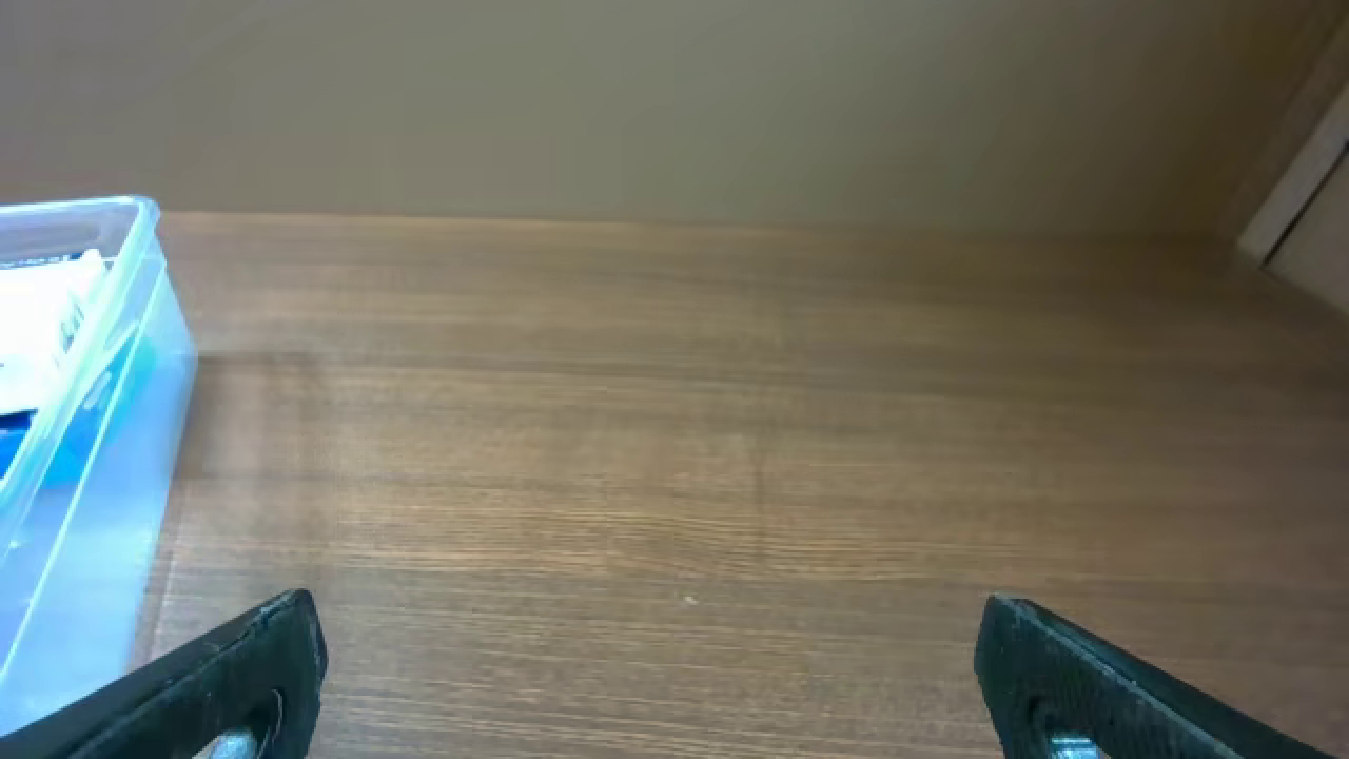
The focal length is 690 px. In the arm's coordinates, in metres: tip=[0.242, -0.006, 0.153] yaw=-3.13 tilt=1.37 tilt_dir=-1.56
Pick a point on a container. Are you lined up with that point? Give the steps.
Container: pixel (91, 466)
Spot straight below the gripper: below the image
Offset right in the image ≈ -0.214 m
Offset up in the image ≈ 0.127 m
Image right, in the arm's axes = (cos(yaw), sin(yaw)) = (cos(-3.13), sin(-3.13)) = (-1.000, -0.012)
Image up, in the arm's axes = (-sin(yaw), cos(yaw)) = (0.012, -1.000)
Move = offset right * image right + offset up * image up = -0.214 * (-1.000, -0.012) + 0.127 * (0.012, -1.000) = (0.216, -0.124) m
New position = tip + move = (0.242, -0.006) + (0.216, -0.124) = (0.458, -0.130) m
Length of the move = sqrt(0.216^2 + (-0.124)^2) = 0.249 m
Lined up (within 0.02 m)? 0.249 >= 0.02, so no
